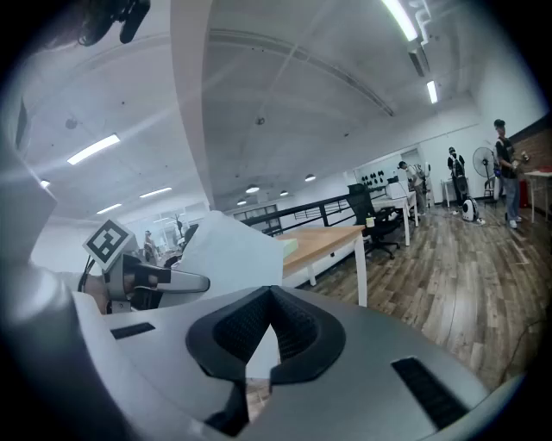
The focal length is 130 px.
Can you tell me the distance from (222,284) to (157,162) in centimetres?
459.3

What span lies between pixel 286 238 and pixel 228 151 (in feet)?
11.534

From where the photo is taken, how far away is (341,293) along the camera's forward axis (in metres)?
1.216

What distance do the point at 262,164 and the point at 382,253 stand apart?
14.991 feet

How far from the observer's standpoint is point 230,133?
281.3 cm

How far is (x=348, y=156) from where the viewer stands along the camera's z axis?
5066mm

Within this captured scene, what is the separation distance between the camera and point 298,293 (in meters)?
0.092

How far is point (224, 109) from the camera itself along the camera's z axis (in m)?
2.071

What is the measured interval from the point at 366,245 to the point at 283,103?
3381 millimetres

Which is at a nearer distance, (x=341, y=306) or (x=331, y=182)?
(x=341, y=306)

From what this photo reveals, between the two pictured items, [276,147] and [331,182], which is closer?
[276,147]

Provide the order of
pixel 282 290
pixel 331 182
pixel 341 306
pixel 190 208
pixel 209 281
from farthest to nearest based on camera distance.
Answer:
pixel 331 182 > pixel 190 208 > pixel 209 281 > pixel 282 290 > pixel 341 306

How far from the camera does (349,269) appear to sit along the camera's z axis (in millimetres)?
1616

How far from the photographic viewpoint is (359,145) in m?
4.316

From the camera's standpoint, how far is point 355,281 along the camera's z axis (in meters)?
1.318

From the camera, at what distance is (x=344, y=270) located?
64.19 inches

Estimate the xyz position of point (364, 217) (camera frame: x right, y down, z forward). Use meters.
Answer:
(1.426, -0.083, 1.829)

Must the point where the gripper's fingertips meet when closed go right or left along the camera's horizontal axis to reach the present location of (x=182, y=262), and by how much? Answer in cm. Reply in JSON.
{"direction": "left", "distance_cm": 14.8}

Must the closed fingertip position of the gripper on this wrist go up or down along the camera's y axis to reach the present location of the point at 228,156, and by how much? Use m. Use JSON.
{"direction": "up", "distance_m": 2.115}

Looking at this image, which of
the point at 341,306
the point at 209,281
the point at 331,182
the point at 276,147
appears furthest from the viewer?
the point at 331,182

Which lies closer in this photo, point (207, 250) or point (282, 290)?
point (282, 290)

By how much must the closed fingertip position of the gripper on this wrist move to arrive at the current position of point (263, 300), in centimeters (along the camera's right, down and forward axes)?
(-0.1, 0.8, -1.2)

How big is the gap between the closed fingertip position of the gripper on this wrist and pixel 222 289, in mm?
120

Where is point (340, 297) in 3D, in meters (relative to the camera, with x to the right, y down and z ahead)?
(0.680, 0.773, 1.157)

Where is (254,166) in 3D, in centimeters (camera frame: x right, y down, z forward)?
(-73.3, -213.3, 470.7)

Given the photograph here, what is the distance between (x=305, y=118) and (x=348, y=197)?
269.2 cm

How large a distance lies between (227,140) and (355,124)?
160.21 inches
